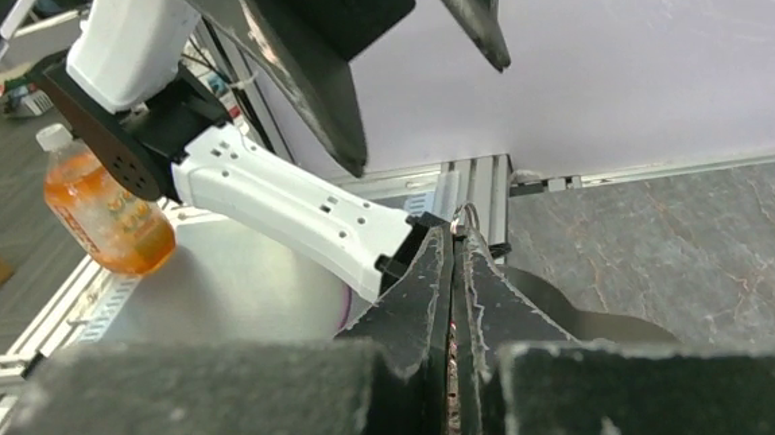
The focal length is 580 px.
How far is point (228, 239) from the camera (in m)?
0.751
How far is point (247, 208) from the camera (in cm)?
46.0
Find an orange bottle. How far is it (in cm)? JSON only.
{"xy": [108, 205], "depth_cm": 66.6}
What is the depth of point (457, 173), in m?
0.751
